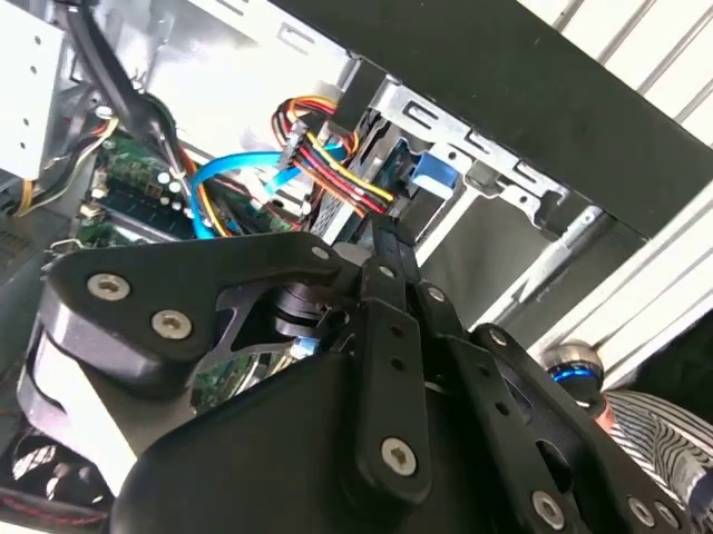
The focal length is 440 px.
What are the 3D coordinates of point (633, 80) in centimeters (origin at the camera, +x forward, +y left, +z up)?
(30.5, -19.5, 12.9)

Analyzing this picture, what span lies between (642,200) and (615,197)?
0.034ft

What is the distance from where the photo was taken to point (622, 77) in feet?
0.997

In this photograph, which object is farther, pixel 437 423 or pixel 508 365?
pixel 508 365

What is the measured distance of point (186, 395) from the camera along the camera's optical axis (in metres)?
0.072

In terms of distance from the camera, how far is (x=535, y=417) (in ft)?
0.336

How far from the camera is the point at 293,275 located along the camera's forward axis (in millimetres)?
104

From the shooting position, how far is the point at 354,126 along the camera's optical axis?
0.151 m

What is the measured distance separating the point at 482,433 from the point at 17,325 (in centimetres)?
39.4

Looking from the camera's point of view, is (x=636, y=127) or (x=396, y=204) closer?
(x=636, y=127)

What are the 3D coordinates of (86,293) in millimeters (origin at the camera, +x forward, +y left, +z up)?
(68, 41, -4)

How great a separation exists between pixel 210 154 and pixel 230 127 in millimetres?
27

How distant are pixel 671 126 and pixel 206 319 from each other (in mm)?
159

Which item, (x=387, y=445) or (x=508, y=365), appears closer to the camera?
(x=387, y=445)

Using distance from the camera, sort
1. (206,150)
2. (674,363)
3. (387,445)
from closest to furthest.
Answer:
1. (387,445)
2. (206,150)
3. (674,363)

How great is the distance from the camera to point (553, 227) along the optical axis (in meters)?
0.173

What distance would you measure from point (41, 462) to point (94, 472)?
0.037 meters

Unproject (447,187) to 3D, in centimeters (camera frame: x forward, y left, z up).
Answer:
(17.0, -3.6, 3.0)

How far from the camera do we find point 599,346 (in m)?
0.444

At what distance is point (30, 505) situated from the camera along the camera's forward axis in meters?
0.313

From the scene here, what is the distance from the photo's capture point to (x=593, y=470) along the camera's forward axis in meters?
0.087

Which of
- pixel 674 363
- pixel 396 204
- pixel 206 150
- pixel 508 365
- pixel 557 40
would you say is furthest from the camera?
pixel 674 363

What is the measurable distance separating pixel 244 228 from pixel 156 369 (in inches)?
9.07
